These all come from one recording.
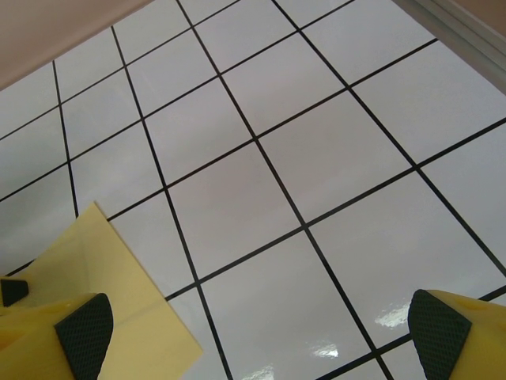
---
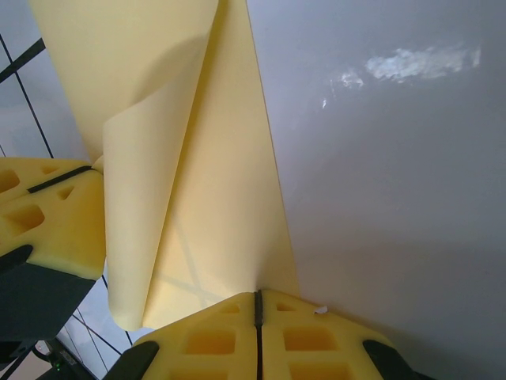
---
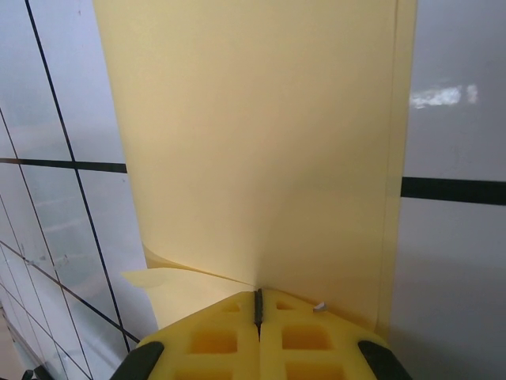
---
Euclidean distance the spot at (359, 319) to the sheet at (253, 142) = 5.0 cm
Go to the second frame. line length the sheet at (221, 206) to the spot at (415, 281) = 5.2 cm
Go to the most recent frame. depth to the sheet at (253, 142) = 7.9 cm
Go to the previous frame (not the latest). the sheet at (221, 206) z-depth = 8.9 cm
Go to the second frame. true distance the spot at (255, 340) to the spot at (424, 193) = 4.3 cm
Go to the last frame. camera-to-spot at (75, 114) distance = 13.9 cm
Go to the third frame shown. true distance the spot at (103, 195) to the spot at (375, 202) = 12.6 cm
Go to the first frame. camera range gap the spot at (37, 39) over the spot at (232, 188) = 16.5 cm
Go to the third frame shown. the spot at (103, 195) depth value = 14.6 cm
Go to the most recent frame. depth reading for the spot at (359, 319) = 7.5 cm
